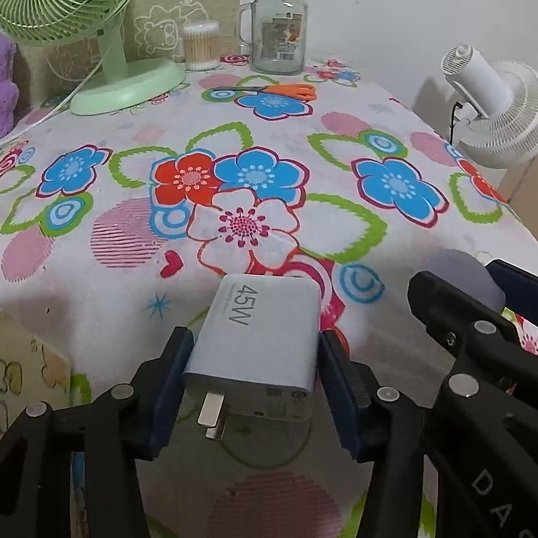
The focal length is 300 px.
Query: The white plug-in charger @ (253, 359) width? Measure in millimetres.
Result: 43mm, roughly.
